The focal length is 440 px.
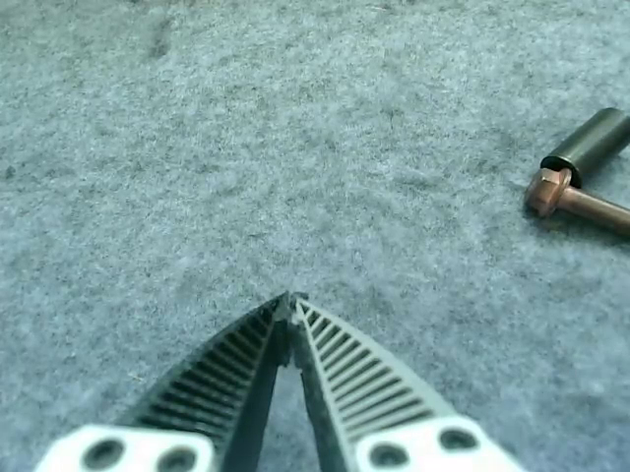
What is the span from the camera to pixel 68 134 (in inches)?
8.45

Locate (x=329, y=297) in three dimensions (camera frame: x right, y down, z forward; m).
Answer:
(0.006, 0.024, 0.171)

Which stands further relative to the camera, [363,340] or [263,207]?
[263,207]

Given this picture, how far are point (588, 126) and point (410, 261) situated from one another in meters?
0.09

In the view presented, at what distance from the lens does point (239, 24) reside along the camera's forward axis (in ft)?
0.76

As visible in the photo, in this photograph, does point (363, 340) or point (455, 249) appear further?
point (455, 249)

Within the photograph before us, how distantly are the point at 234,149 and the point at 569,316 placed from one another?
0.15 m

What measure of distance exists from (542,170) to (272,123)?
0.380ft

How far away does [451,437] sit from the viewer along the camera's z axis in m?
0.07

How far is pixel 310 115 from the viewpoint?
20.5 centimetres

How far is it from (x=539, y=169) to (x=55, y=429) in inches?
8.17

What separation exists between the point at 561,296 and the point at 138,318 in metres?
0.16

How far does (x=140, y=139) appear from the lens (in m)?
0.21

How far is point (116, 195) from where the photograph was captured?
19.8cm

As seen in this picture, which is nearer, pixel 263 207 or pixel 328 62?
pixel 263 207

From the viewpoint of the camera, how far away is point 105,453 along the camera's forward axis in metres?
0.07

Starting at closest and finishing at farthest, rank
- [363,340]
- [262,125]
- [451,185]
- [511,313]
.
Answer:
[363,340]
[511,313]
[451,185]
[262,125]

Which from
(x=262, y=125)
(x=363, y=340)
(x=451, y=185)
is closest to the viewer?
(x=363, y=340)

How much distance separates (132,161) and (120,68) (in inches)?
2.33

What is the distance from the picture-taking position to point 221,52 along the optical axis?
0.740 ft

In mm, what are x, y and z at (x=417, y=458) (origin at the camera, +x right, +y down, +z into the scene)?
(16, 35, 69)

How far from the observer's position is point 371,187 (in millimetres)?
188

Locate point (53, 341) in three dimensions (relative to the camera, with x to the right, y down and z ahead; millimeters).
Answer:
(-102, 42, 174)
